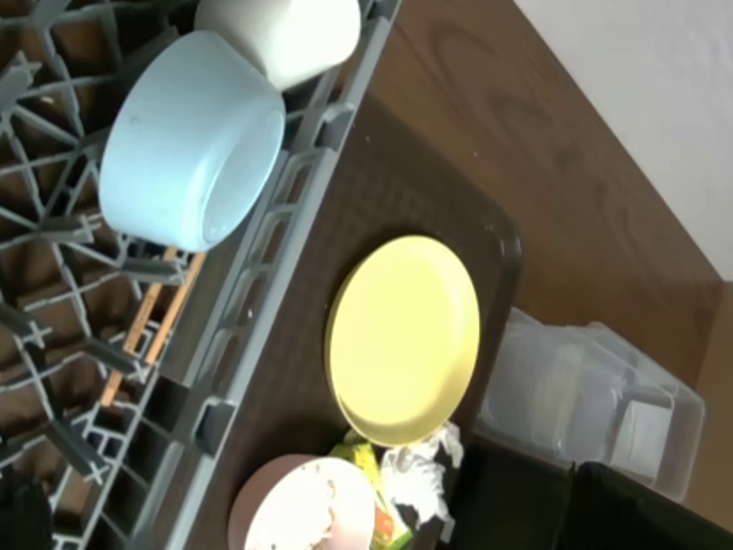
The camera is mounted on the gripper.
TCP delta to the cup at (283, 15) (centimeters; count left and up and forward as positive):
1.0, 7.1, 27.8
